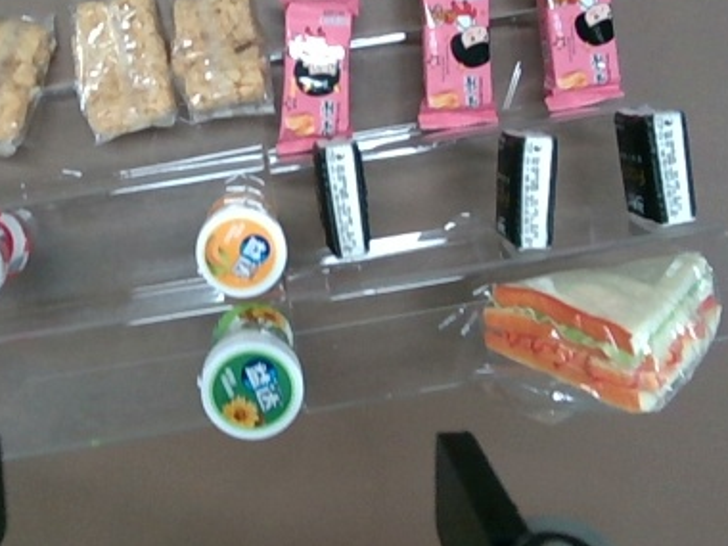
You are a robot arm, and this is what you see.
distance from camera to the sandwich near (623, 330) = 14.7 inches
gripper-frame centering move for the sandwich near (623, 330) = 7.4 inches to the right and 1.9 inches down
